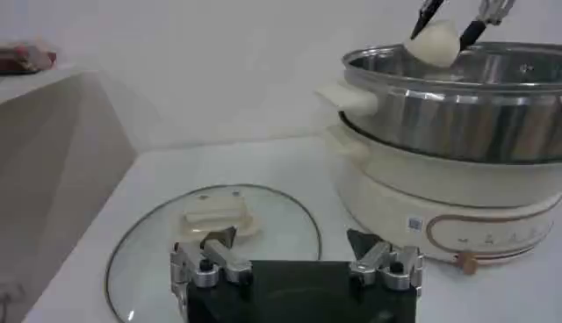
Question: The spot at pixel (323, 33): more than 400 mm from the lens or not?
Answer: yes

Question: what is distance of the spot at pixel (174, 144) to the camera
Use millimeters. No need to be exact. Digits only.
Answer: 696

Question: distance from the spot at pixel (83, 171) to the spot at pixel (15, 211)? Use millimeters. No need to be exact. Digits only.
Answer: 232

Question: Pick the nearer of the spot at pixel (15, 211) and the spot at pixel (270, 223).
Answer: spot at pixel (270, 223)

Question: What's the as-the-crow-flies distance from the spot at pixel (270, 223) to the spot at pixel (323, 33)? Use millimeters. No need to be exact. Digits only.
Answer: 406

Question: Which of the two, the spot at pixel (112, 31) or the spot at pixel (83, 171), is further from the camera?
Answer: spot at pixel (83, 171)

